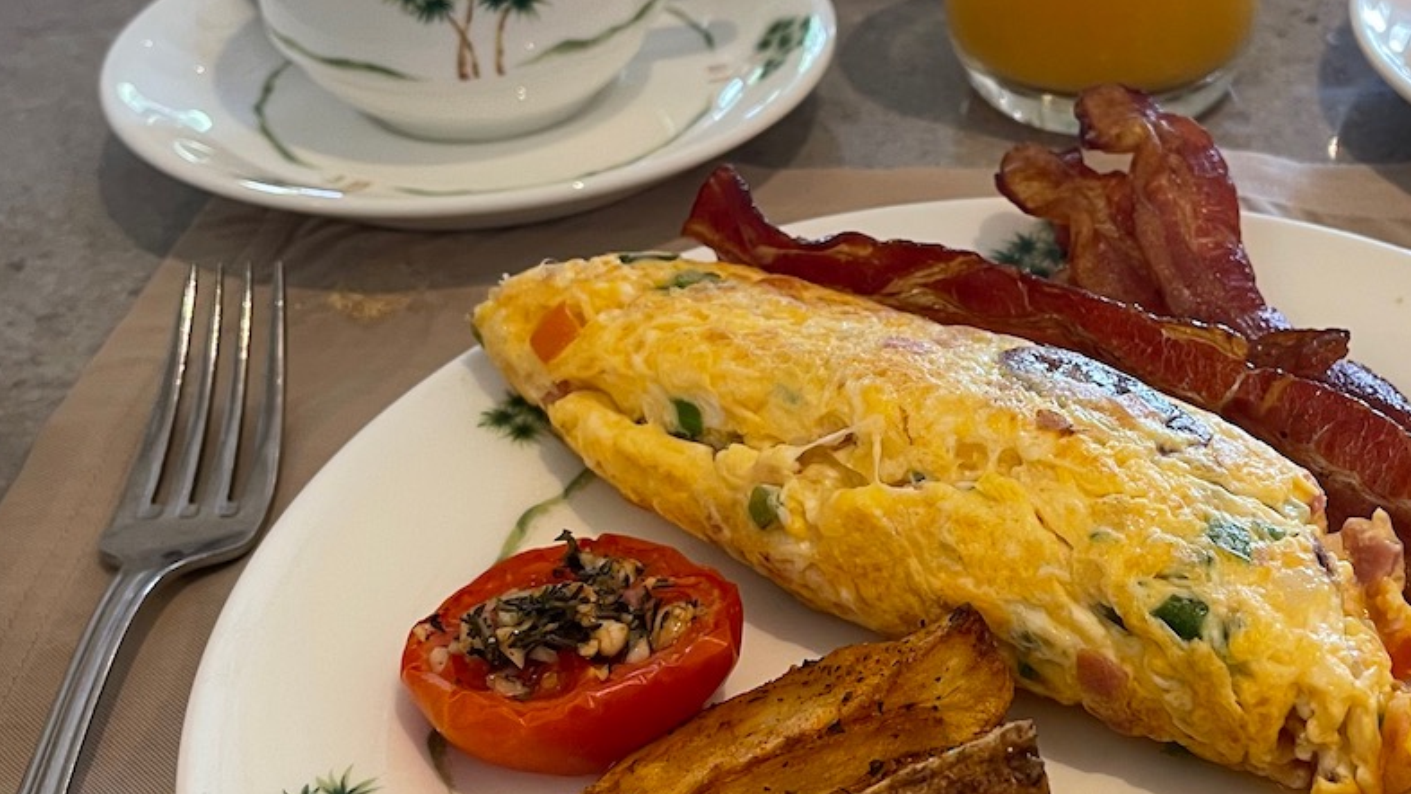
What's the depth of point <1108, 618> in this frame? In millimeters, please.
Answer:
Roughly 373 mm from the viewpoint.
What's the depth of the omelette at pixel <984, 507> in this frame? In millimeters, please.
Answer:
Roughly 387 mm from the viewpoint.
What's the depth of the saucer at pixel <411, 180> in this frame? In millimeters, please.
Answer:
Roughly 511 mm from the viewpoint.
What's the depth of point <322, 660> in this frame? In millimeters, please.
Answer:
Roughly 382 mm from the viewpoint.
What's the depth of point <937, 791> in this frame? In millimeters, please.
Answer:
Roughly 335 mm from the viewpoint.
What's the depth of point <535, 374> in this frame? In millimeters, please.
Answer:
Roughly 434 mm from the viewpoint.
